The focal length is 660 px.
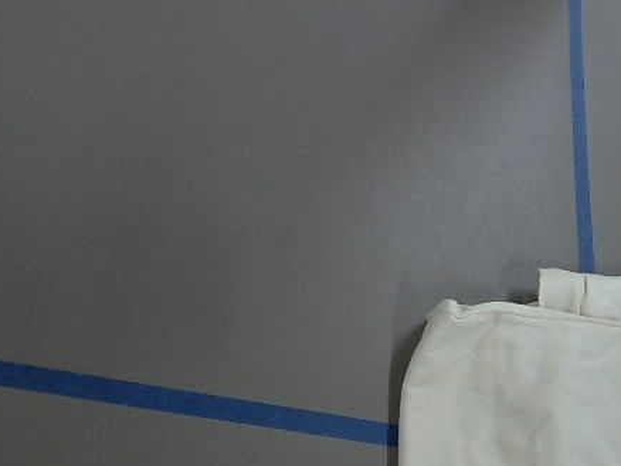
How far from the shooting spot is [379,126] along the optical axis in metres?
0.372

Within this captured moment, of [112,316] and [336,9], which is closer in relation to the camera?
[112,316]

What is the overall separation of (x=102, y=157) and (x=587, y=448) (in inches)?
10.85

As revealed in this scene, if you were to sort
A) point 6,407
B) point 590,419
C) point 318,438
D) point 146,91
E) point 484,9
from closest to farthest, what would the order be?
point 6,407 < point 318,438 < point 590,419 < point 146,91 < point 484,9

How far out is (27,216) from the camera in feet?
1.028

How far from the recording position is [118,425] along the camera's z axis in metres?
0.289

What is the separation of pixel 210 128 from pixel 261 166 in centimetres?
3.4

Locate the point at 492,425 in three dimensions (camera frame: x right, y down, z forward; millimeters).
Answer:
(88, 93, 317)

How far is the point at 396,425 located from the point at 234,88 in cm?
19.4

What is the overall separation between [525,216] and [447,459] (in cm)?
14.5

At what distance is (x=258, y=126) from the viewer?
35.5 centimetres

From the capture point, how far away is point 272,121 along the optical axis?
35.8 centimetres

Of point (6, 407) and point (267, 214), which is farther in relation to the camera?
point (267, 214)

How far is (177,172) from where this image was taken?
0.336 m

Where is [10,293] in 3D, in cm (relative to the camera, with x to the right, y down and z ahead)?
(-12.9, 2.6, 29.9)

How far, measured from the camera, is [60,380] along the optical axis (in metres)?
0.291

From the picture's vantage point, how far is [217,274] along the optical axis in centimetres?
32.1

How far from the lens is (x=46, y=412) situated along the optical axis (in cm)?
28.5

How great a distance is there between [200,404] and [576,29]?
0.345m

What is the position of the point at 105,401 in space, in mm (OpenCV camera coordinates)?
(-86, 71, 291)

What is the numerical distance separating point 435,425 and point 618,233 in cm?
17.0

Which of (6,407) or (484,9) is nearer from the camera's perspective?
(6,407)

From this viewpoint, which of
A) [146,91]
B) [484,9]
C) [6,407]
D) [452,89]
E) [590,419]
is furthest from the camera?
[484,9]
